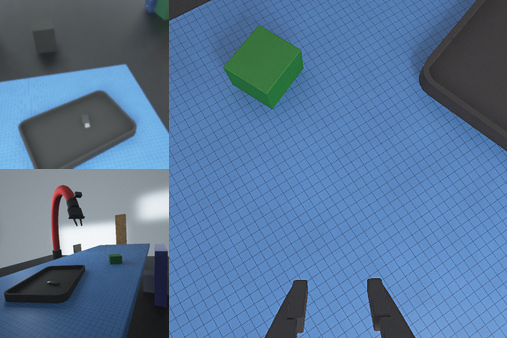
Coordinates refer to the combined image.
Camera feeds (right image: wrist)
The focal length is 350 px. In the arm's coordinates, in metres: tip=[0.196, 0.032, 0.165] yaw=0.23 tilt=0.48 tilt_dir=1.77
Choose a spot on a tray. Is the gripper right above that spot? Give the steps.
Tray: pixel (503, 77)
Spot straight below the gripper: (332, 271)
Offset right in the image: about 0.212 m
Offset up in the image: about 0.221 m
Image right, in the arm's axes = (cos(yaw), sin(yaw)) = (cos(0.23), sin(0.23)) = (0.974, 0.228)
Image up, in the arm's axes = (-sin(yaw), cos(yaw)) = (-0.228, 0.974)
Move = offset right * image right + offset up * image up = 0.212 * (0.974, 0.228) + 0.221 * (-0.228, 0.974) = (0.156, 0.264) m
Target = tip + move = (0.196, 0.032) + (0.156, 0.264) = (0.352, 0.296) m
Distance to move = sqrt(0.156^2 + 0.264^2) = 0.307 m
Lined up (within 0.02 m)? 0.307 >= 0.02, so no
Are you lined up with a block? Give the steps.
Block: pixel (265, 66)
Spot straight below the gripper: (332, 271)
Offset right in the image: about -0.069 m
Offset up in the image: about 0.215 m
Image right, in the arm's axes = (cos(yaw), sin(yaw)) = (cos(0.23), sin(0.23)) = (0.974, 0.228)
Image up, in the arm's axes = (-sin(yaw), cos(yaw)) = (-0.228, 0.974)
Move = offset right * image right + offset up * image up = -0.069 * (0.974, 0.228) + 0.215 * (-0.228, 0.974) = (-0.116, 0.194) m
Target = tip + move = (0.196, 0.032) + (-0.116, 0.194) = (0.080, 0.226) m
Distance to move = sqrt((-0.116)^2 + 0.194^2) = 0.226 m
Lined up (within 0.02 m)? 0.226 >= 0.02, so no
